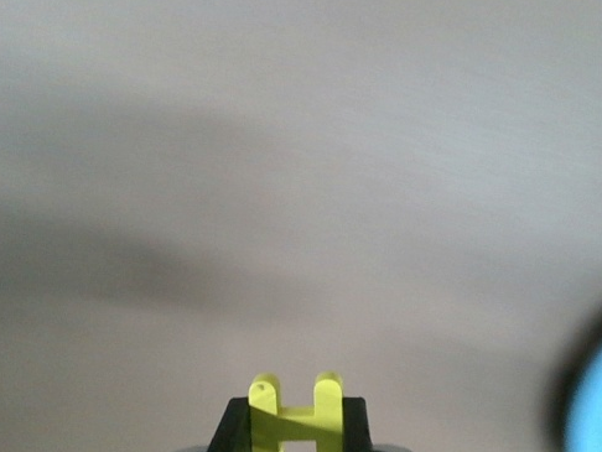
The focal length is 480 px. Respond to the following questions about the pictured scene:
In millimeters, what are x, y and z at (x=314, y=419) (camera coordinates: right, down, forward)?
(4, 59, 143)

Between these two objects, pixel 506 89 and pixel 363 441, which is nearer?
pixel 363 441

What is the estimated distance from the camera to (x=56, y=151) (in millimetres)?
273

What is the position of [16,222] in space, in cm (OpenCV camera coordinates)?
(-16.1, -0.2, 28.0)

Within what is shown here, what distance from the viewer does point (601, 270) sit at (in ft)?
0.970

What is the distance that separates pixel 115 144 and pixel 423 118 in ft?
0.570

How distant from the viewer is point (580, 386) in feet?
0.957

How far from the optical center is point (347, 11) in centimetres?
26.4

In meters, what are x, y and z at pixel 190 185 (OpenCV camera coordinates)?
(-0.063, -0.023, 0.279)

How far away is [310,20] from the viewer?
10.39 inches

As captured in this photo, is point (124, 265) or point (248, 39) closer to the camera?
point (248, 39)

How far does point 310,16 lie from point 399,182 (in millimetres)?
104

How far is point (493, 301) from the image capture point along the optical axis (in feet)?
0.976

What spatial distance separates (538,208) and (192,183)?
20.8cm

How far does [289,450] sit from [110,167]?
8.27 inches

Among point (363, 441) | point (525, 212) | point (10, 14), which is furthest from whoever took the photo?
point (525, 212)

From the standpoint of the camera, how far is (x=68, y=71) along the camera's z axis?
265mm

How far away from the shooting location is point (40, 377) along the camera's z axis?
298mm

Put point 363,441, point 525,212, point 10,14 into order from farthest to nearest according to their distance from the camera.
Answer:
point 525,212, point 10,14, point 363,441

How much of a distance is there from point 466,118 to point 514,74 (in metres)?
0.037

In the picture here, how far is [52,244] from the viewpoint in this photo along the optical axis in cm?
28.3

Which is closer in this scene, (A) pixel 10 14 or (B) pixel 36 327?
(A) pixel 10 14

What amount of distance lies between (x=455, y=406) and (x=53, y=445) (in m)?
0.262
